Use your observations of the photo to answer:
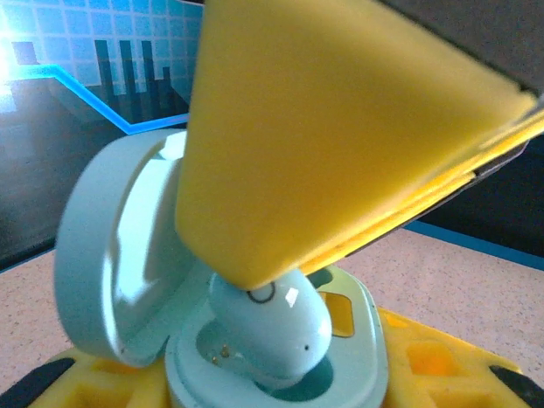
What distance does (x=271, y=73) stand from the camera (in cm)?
3.3

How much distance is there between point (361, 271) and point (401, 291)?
0.063 metres

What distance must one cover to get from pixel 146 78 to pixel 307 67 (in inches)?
25.94

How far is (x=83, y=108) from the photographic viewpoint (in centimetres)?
53.3

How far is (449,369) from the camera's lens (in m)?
0.061

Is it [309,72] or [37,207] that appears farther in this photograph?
[37,207]

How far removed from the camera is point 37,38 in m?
0.455

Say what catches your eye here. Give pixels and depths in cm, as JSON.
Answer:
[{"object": "light blue charging case", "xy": [358, 360], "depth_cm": 5.7}, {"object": "light blue earbud", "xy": [275, 329], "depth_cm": 5.0}]

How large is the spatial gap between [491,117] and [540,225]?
69.9 centimetres

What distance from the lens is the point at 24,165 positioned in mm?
485

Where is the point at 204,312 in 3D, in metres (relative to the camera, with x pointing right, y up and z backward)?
(-0.012, -0.020, -0.062)

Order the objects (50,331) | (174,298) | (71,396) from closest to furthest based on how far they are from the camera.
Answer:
(71,396) < (174,298) < (50,331)

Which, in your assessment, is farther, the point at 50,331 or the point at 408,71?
the point at 50,331

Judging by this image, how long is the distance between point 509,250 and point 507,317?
212 mm

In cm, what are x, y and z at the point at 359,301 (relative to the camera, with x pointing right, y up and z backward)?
(1.9, -2.1, -7.3)

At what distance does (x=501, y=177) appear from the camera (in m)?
0.577

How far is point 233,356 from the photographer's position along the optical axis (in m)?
0.055

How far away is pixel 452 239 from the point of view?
0.625 meters
